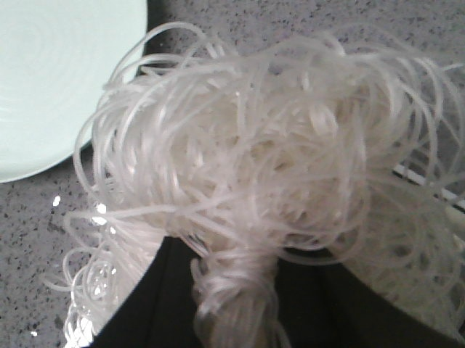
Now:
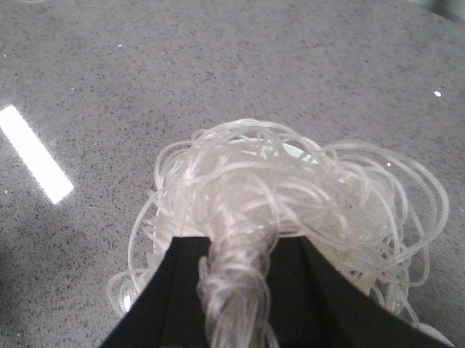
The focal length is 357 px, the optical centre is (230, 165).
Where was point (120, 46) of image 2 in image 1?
out of view
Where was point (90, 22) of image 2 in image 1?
out of view
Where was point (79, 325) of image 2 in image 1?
out of view
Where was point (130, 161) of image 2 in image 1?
out of view
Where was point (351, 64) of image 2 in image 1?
out of view
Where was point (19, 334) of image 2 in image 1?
out of view
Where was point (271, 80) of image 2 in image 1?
out of view
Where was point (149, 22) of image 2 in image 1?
out of view
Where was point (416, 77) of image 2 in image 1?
out of view
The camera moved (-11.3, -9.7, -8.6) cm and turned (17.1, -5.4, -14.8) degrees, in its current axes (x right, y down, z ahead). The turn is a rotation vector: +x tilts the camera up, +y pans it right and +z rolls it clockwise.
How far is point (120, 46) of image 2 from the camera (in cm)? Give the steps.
Match in image 1: out of view, so can't triangulate
Depth by eye ≈ 49.5 cm
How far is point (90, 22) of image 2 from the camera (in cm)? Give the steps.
Match in image 1: out of view, so can't triangulate
Depth by eye ≈ 52.6 cm
